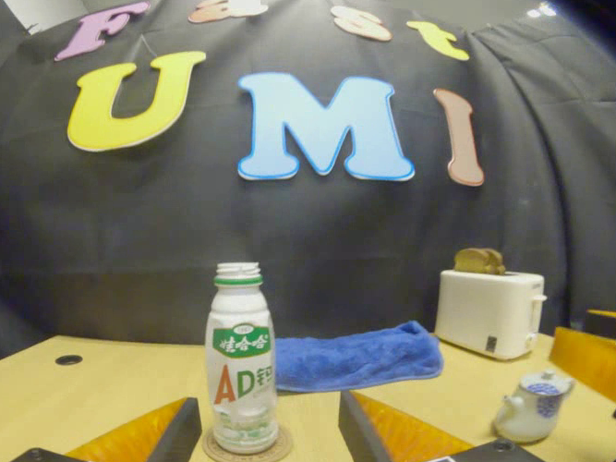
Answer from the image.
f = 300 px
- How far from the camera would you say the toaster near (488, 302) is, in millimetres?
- 439 mm
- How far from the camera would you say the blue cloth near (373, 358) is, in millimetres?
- 450 mm
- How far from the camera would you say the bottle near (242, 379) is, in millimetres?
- 238 mm
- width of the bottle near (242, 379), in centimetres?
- 5.8 cm
